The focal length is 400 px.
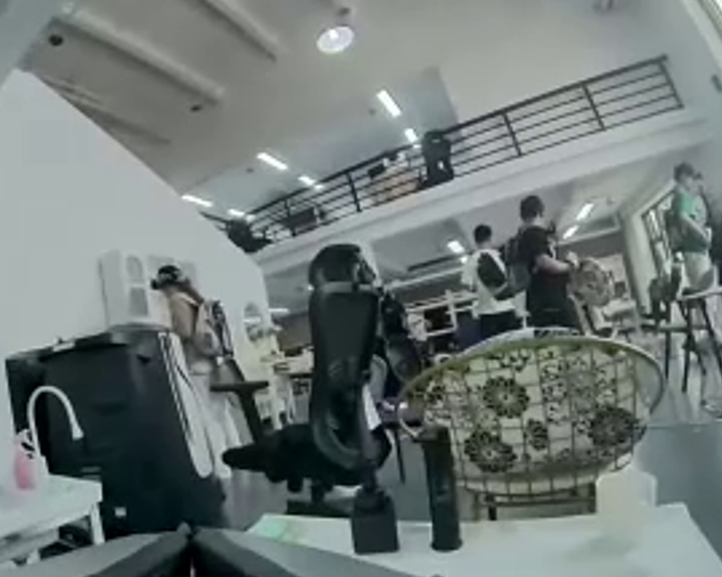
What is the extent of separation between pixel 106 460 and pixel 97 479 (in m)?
0.100

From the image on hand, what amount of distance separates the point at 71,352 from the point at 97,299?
154.4cm

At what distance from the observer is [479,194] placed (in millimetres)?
6029

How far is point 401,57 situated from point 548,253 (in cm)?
420.4

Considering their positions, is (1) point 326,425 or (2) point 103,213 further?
(2) point 103,213

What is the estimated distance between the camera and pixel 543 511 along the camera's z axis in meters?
0.727

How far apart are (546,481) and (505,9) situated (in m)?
6.744

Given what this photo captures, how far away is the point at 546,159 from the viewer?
18.945 feet

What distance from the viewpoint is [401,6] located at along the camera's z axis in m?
5.790

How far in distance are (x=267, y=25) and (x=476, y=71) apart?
3.213 meters

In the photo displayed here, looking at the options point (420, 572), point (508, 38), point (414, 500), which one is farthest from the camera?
point (508, 38)

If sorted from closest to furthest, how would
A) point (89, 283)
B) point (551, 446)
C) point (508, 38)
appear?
point (551, 446)
point (89, 283)
point (508, 38)

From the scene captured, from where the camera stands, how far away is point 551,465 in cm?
71.6

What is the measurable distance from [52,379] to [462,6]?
6871mm

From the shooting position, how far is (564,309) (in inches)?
133.40

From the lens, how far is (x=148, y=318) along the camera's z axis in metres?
2.915

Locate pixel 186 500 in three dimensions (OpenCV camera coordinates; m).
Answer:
(-0.710, 0.948, 1.524)

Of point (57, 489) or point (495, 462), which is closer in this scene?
point (495, 462)

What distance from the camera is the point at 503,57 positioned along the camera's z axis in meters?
5.840

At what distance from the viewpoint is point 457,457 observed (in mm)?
771

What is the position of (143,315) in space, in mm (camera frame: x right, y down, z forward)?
(-1687, 195, 2873)

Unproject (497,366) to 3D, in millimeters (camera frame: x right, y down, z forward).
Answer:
(226, 121, 688)

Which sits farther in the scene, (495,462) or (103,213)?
(103,213)
